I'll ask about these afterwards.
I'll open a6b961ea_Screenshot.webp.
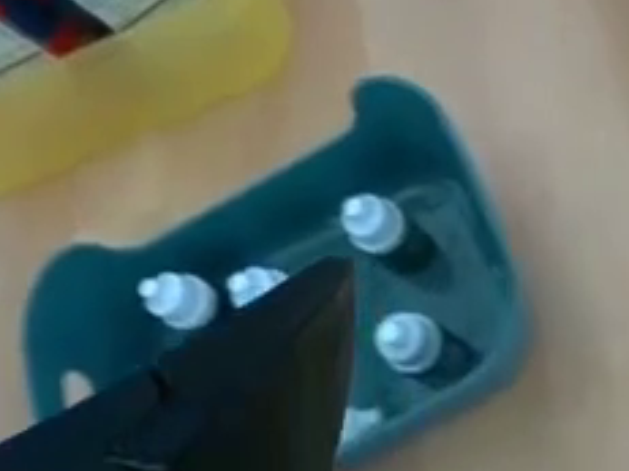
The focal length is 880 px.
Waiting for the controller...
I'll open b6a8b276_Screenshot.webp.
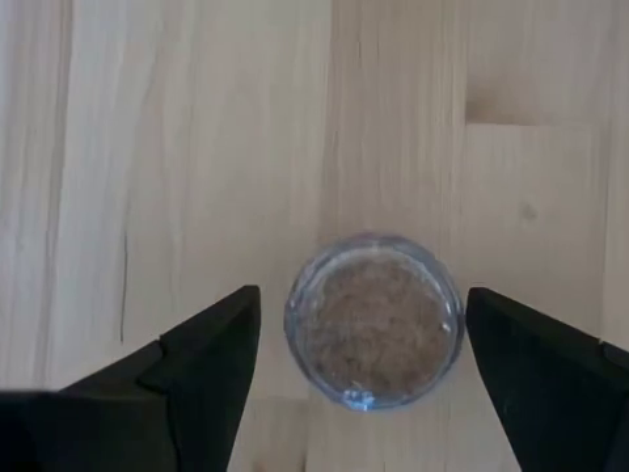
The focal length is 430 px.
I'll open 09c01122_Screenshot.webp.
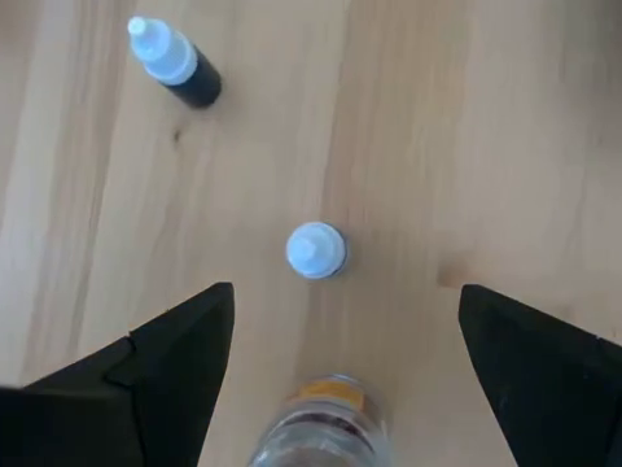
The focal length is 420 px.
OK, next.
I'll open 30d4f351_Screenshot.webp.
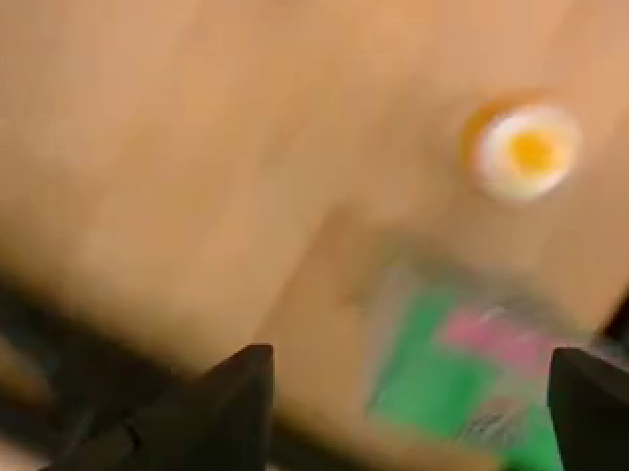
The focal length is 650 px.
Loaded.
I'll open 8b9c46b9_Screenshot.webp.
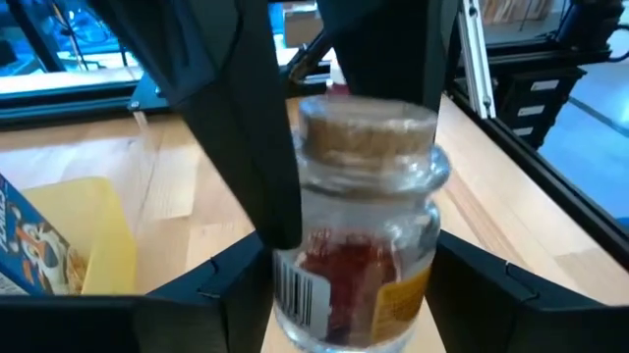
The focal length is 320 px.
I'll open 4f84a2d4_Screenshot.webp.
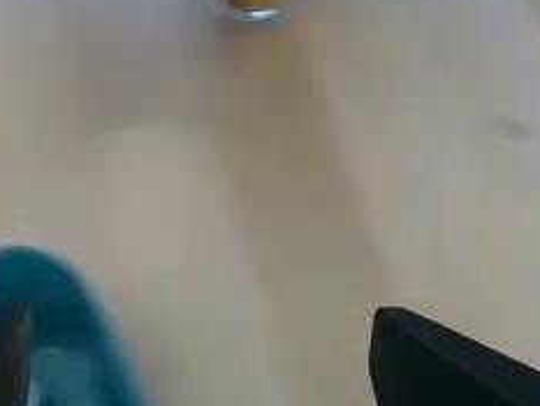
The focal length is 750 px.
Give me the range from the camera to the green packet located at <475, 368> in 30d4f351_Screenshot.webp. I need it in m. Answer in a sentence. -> The camera sees the green packet located at <475, 368> in 30d4f351_Screenshot.webp at a depth of 0.181 m.
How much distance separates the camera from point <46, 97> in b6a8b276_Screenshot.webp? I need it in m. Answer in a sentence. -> From the lens, point <46, 97> in b6a8b276_Screenshot.webp is about 0.156 m away.
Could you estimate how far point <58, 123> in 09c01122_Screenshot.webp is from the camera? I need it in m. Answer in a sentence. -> The camera depth at point <58, 123> in 09c01122_Screenshot.webp is 0.185 m.
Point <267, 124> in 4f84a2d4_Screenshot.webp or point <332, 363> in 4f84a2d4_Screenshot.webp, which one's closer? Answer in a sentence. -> Of point <332, 363> in 4f84a2d4_Screenshot.webp and point <267, 124> in 4f84a2d4_Screenshot.webp, the camera is closer to point <332, 363> in 4f84a2d4_Screenshot.webp.
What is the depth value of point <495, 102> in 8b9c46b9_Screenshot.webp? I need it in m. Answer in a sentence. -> Point <495, 102> in 8b9c46b9_Screenshot.webp sits 0.512 m from the camera.
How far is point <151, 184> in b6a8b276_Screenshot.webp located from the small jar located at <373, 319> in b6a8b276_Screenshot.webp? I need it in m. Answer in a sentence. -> The segment joining point <151, 184> in b6a8b276_Screenshot.webp and the small jar located at <373, 319> in b6a8b276_Screenshot.webp has a length of 0.100 m.
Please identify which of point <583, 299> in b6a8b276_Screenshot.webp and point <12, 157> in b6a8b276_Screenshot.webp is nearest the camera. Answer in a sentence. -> Of point <583, 299> in b6a8b276_Screenshot.webp and point <12, 157> in b6a8b276_Screenshot.webp, the shallower in depth is point <583, 299> in b6a8b276_Screenshot.webp.
